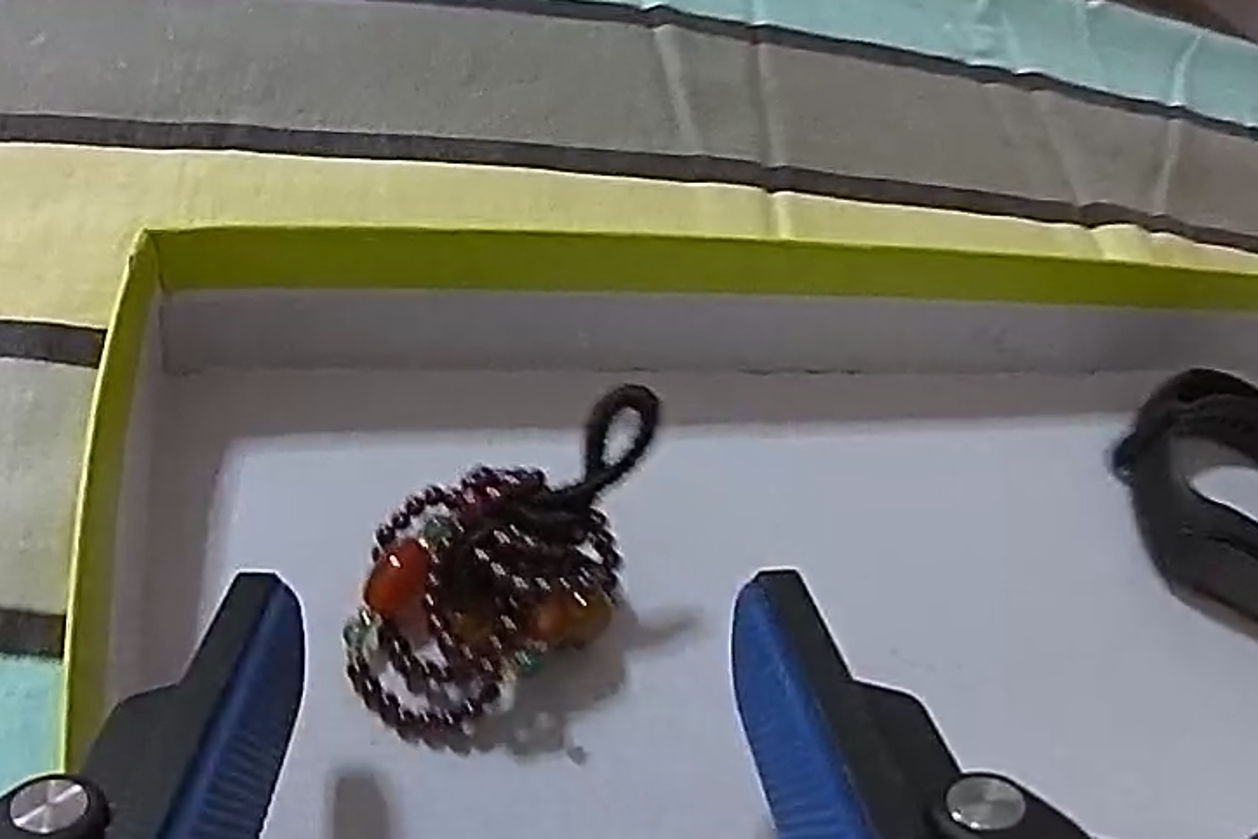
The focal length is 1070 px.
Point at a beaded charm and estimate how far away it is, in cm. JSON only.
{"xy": [495, 566], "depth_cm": 14.2}
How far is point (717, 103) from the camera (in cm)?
24.1
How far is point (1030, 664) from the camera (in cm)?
16.8
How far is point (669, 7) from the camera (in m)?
0.258
